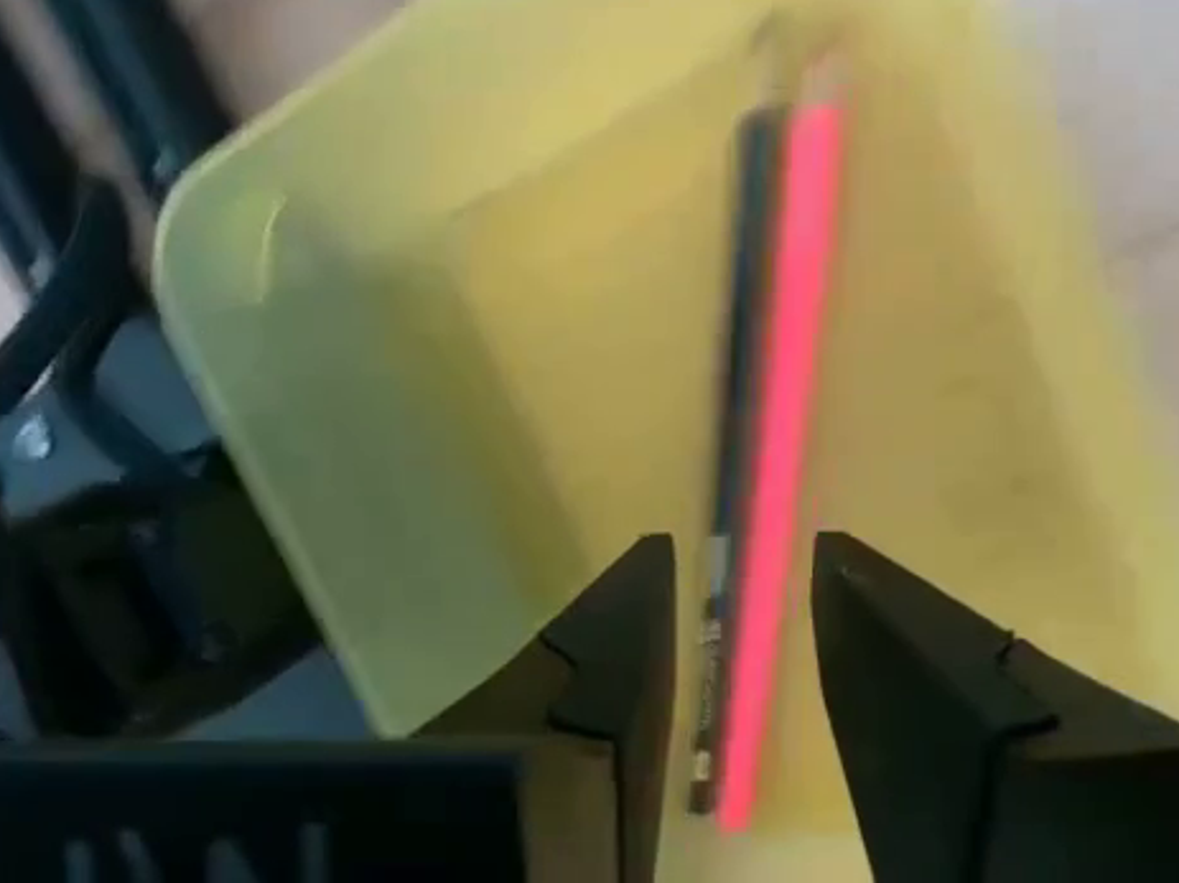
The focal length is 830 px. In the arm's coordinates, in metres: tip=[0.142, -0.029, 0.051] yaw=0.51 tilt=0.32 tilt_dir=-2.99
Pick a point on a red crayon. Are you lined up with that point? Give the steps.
Red crayon: at (780, 428)
Where the gripper would land: (807, 446)
Error right in the image ≈ -0.006 m
Error up in the image ≈ 0.004 m
Image right, in the arm's axes = (cos(yaw), sin(yaw)) = (cos(0.51), sin(0.51)) = (0.873, 0.488)
Image up, in the arm's axes = (-sin(yaw), cos(yaw)) = (-0.488, 0.873)
Move = error right × image right + error up × image up = -0.006 × (0.873, 0.488) + 0.004 × (-0.488, 0.873) = (-0.007, 0.001) m
Goal = tip + move = (0.142, -0.029) + (-0.007, 0.001) = (0.135, -0.028) m
Length of the move = √((-0.007)² + 0.001²) = 0.007 m
Lined up (within 0.02 m)? 0.007 < 0.02, so yes
